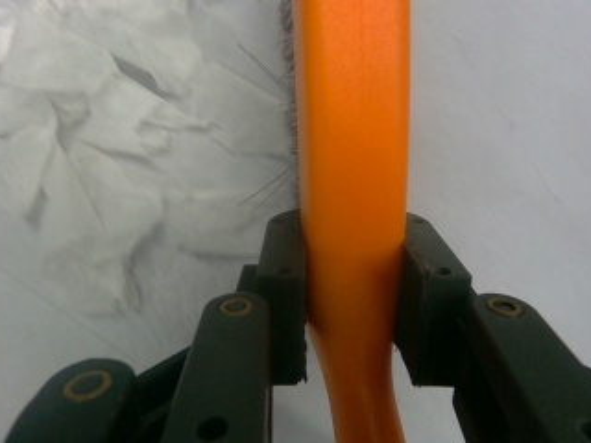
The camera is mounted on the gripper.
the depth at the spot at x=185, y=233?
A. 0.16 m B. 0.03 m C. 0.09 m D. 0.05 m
A. 0.16 m

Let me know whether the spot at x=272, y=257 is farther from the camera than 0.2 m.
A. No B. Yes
A. No

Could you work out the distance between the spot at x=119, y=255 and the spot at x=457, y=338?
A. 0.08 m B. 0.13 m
B. 0.13 m

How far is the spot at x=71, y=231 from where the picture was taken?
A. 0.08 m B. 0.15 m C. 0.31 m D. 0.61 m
B. 0.15 m

